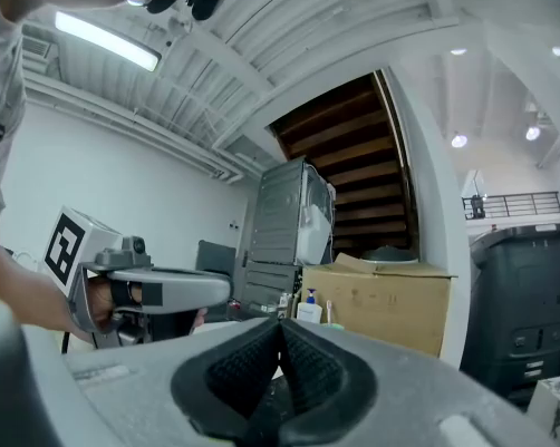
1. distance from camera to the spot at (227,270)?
2.57 metres
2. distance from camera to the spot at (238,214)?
3.10 metres
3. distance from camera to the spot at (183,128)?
2.25 metres
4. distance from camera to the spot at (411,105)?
0.77 metres
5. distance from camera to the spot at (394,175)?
1.74 metres
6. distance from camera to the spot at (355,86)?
1.40 metres
